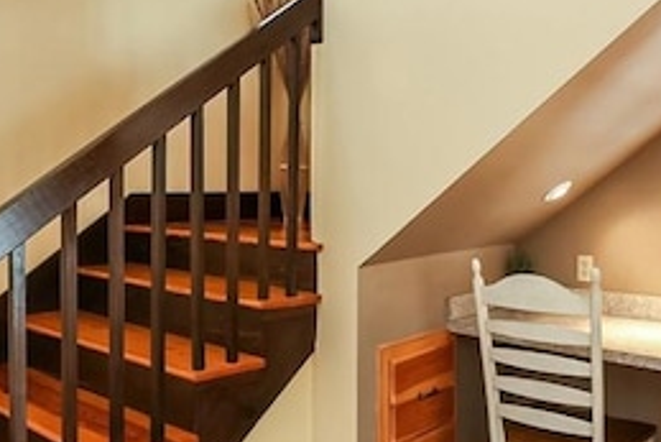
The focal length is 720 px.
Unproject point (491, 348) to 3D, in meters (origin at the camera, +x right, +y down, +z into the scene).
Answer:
(0.55, 0.42, 2.41)

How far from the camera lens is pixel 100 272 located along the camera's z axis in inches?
120

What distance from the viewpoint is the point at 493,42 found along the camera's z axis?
2.07m

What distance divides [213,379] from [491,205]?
45.5 inches

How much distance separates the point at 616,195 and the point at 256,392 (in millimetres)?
1790

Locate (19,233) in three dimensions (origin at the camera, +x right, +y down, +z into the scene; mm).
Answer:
(-694, 24, 1686)

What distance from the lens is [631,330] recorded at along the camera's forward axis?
2.74 metres

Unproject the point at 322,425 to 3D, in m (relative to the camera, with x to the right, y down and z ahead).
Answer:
(-0.02, 0.73, 2.64)

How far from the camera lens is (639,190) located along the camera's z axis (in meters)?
3.03

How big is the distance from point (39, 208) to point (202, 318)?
0.72m

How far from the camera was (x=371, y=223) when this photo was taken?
2.44 metres

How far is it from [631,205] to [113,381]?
2225 mm

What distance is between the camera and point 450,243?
2.79m

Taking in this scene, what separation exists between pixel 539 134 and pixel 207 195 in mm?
1993

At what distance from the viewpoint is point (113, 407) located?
199cm

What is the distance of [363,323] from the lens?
2.51m

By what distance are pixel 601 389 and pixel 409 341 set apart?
0.73 meters

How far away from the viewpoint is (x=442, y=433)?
287 cm
